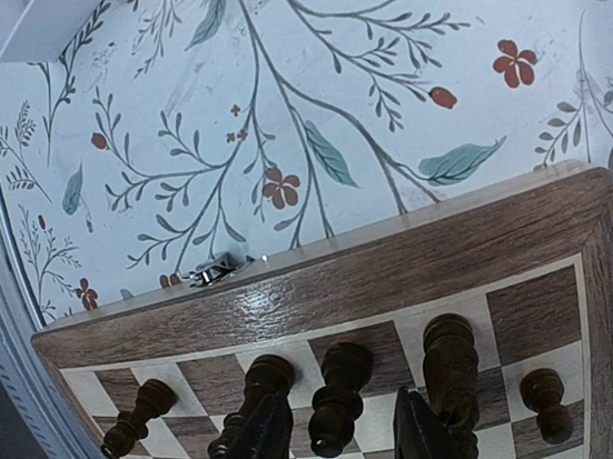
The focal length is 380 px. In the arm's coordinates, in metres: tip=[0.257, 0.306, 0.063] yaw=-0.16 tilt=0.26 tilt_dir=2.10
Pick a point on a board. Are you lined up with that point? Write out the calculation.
Board: at (537, 311)
Going straight down, the gripper lands at: (340, 408)
Error right in the image: about 0.060 m
Error up in the image: about 0.015 m
Image right, in the arm's axes = (cos(yaw), sin(yaw)) = (cos(-0.16), sin(-0.16)) = (0.987, -0.159)
Image up, in the arm's axes = (-sin(yaw), cos(yaw)) = (0.159, 0.987)
Move = error right * image right + error up * image up = 0.060 * (0.987, -0.159) + 0.015 * (0.159, 0.987) = (0.062, 0.005) m
New position = tip + move = (0.257, 0.306) + (0.062, 0.005) = (0.319, 0.311) m
Length of the move = sqrt(0.062^2 + 0.005^2) = 0.062 m
Lined up (within 0.02 m)? 0.062 >= 0.02, so no
